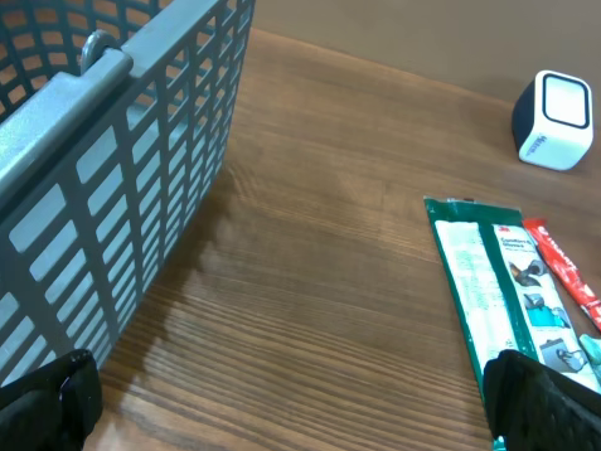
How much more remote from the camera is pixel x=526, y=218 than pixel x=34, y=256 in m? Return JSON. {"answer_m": 0.375}
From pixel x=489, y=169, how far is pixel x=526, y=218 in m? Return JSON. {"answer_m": 0.089}
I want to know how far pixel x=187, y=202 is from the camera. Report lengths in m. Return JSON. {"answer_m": 0.362}
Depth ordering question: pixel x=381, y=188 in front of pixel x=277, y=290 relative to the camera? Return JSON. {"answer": false}
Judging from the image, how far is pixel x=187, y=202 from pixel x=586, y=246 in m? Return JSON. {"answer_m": 0.501}
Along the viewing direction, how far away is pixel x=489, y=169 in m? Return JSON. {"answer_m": 0.583}
